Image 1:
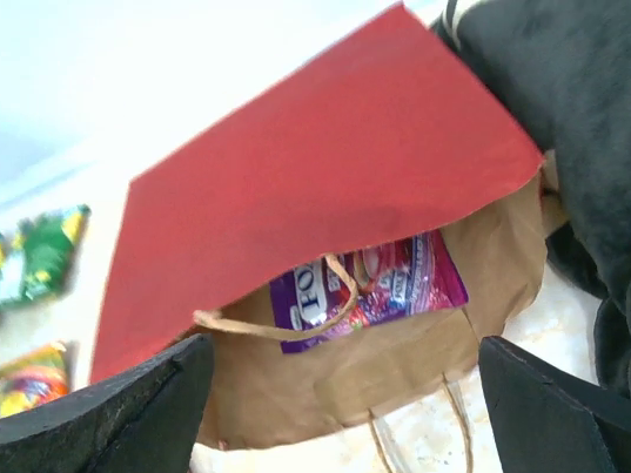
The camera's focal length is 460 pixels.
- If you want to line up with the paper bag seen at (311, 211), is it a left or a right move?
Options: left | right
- left
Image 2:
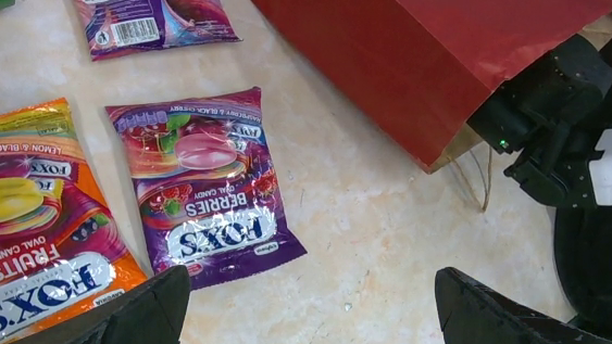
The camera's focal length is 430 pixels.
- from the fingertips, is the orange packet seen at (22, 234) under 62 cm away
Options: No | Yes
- Yes
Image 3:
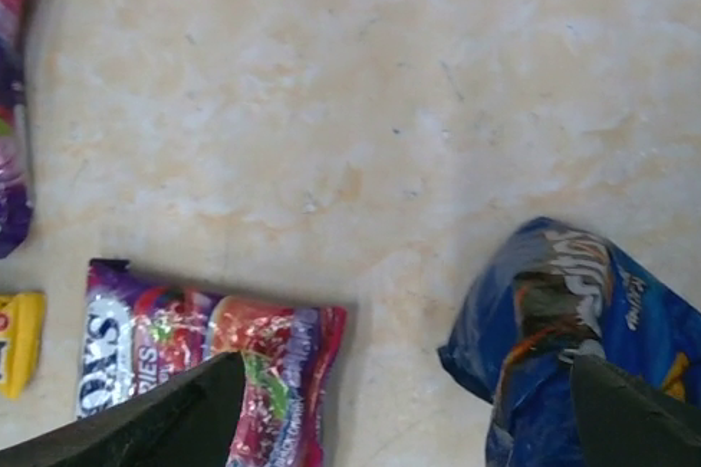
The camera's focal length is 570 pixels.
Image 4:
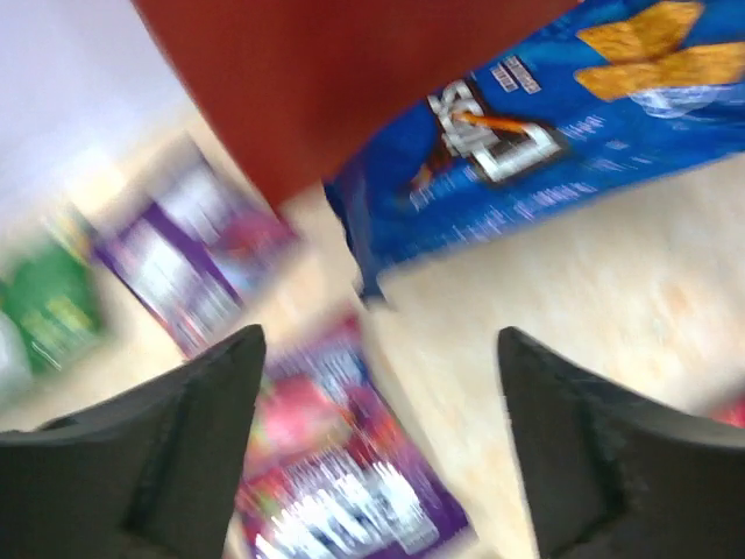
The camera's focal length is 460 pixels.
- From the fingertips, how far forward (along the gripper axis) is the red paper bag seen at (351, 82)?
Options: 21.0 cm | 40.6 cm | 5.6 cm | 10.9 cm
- 21.0 cm
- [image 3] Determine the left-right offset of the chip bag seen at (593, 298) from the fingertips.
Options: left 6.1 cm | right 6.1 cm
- right 6.1 cm
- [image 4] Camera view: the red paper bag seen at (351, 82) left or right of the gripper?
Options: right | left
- left
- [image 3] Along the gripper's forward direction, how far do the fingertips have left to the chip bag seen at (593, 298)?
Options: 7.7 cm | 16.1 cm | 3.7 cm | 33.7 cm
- 3.7 cm
